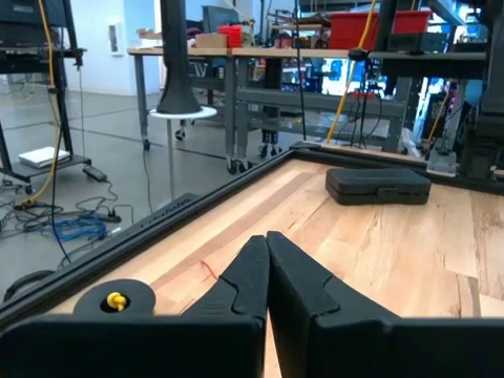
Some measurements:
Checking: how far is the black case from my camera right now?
558 millimeters

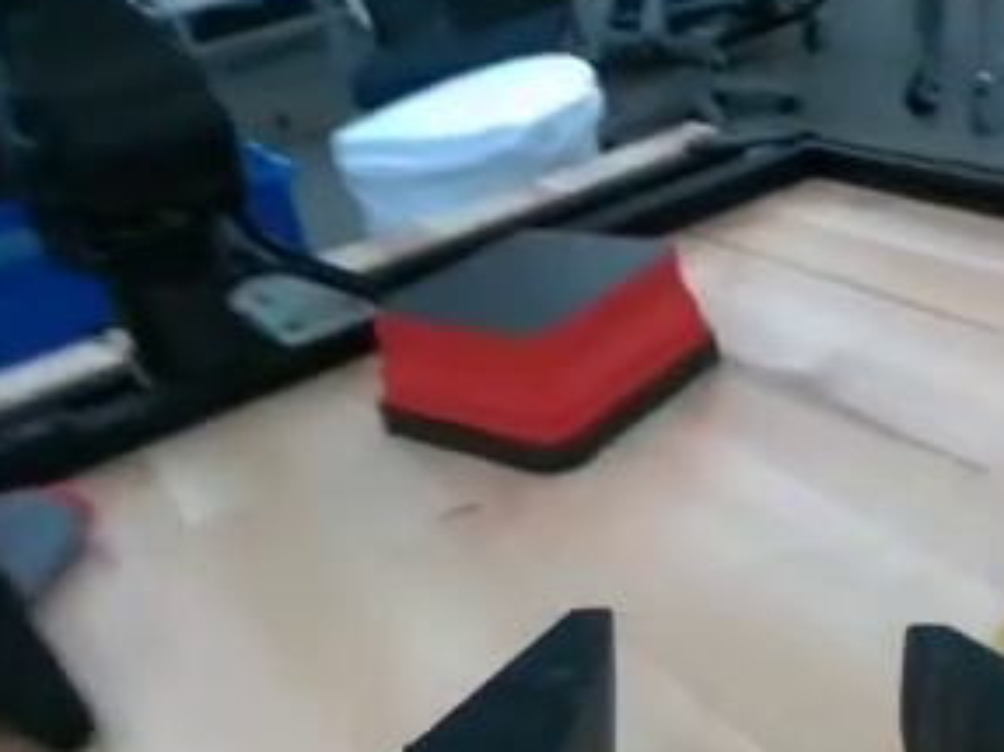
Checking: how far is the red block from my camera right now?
419 millimeters

